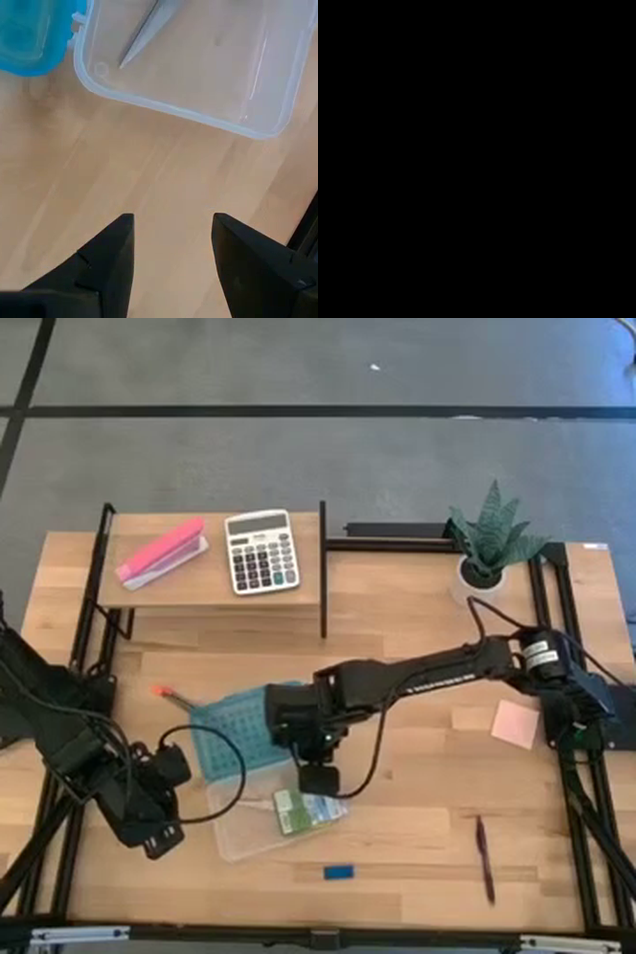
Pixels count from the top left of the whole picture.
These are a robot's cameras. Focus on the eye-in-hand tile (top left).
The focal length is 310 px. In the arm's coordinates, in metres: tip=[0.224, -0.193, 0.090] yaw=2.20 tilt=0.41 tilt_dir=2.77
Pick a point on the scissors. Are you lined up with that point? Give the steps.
Scissors: at (145, 34)
Where the gripper would land: (105, 186)
Gap right in the image ≈ 0.025 m
Gap up in the image ≈ 0.096 m
Image right, in the arm's axes = (cos(yaw), sin(yaw)) = (cos(2.20), sin(2.20)) = (-0.589, 0.808)
Image up, in the arm's axes = (-sin(yaw), cos(yaw)) = (-0.808, -0.589)
Move = gap right × image right + gap up × image up = 0.025 × (-0.589, 0.808) + 0.096 × (-0.808, -0.589) = (-0.092, -0.036) m
Goal = tip + move = (0.224, -0.193) + (-0.092, -0.036) = (0.132, -0.229) m
Length of the move = √((-0.092)² + (-0.036)²) = 0.099 m
Lined up (within 0.02 m)? 0.099 ≥ 0.02, so no
